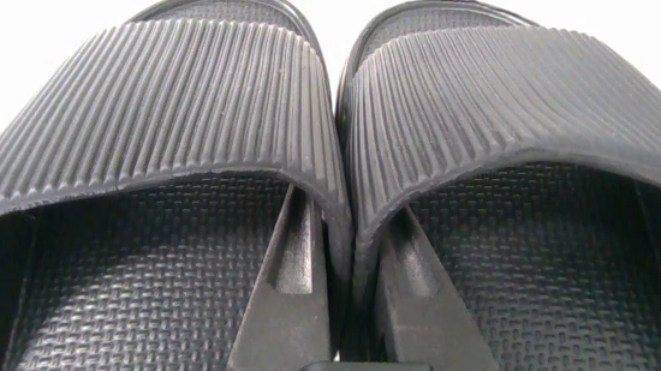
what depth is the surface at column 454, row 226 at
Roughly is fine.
11cm.

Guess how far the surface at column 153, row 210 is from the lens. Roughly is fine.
10cm.

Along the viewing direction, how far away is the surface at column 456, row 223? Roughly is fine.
11cm.

